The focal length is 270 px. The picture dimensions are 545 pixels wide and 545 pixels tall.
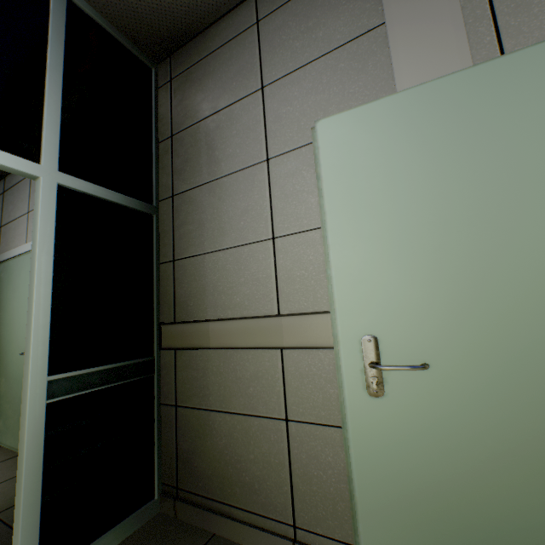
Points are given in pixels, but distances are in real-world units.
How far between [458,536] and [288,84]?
2163 millimetres

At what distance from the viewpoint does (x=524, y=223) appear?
2.97 ft

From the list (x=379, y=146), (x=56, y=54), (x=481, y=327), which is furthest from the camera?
(x=56, y=54)

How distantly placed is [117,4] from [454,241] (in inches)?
98.6

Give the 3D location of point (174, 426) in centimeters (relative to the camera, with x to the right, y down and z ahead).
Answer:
(-65, 101, 179)

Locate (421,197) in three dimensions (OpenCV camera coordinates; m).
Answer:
(0.57, -0.28, 1.04)

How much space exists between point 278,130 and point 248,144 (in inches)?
8.7

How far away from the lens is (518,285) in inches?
35.2

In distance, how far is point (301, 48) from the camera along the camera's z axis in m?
1.60

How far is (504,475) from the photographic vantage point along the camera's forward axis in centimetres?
86

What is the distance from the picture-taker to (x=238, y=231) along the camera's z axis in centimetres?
169

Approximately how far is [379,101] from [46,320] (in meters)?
1.86

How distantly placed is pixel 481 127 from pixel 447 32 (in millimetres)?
579

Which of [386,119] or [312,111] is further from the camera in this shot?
[312,111]

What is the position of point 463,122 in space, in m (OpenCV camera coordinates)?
(0.71, -0.56, 1.01)

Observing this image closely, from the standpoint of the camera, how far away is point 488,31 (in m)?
1.16

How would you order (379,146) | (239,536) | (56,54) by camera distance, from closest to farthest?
(379,146) < (239,536) < (56,54)

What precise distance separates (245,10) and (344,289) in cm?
204

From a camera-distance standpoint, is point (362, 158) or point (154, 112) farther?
point (154, 112)

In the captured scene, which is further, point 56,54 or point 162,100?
point 162,100

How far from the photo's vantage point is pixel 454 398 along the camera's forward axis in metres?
0.93

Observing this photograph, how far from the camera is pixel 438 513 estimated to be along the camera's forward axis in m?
0.91

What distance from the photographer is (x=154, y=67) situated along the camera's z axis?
222 centimetres
